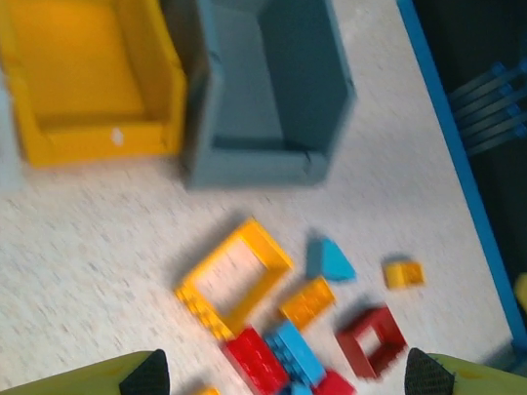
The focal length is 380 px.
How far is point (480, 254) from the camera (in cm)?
62.5
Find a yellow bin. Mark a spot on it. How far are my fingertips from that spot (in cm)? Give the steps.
Where the fingertips would meet: pixel (288, 372), depth ≈ 9.3 cm
Yellow bin: pixel (93, 69), depth ≈ 34.6 cm
Ahead = object depth - fingertip depth = 34.6 - 9.3 = 25.3 cm
Right of the fingertips ≈ -17.6 cm
Down from the fingertips ≈ -18.4 cm
Total distance = sqrt(ahead^2 + right^2 + down^2) = sqrt(25.3^2 + (-17.6)^2 + (-18.4)^2) = 35.9 cm
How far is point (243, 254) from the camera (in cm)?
38.8
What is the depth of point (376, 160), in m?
0.538
